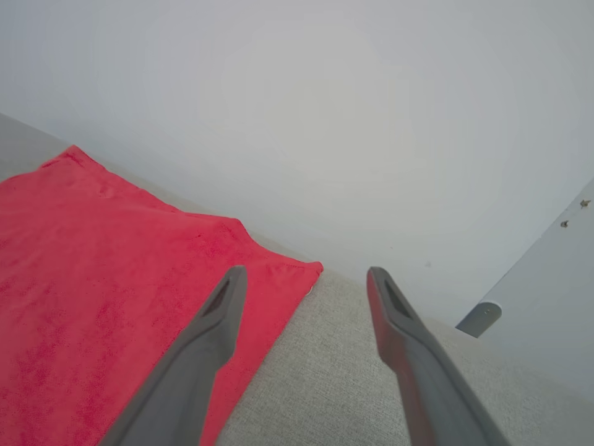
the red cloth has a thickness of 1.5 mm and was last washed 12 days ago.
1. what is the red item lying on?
it's lying on a grey, textured surface.
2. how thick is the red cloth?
the red cloth is 1.5 mm thick.
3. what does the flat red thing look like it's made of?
soft fabric
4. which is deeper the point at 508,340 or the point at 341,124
point at 508,340
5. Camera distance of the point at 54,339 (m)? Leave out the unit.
0.204
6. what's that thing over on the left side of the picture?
a red cloth
